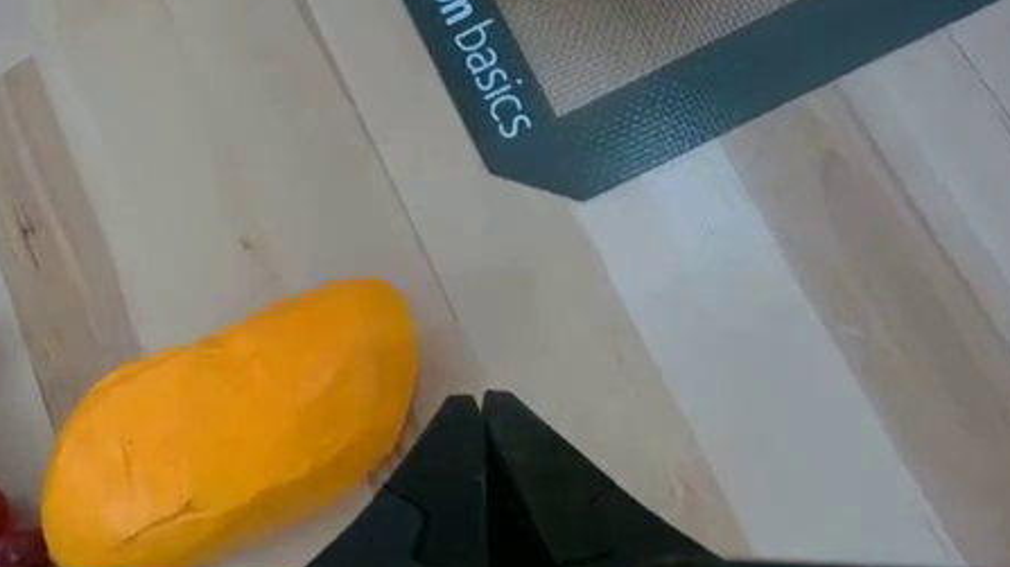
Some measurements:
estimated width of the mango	0.050 m
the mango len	0.103 m
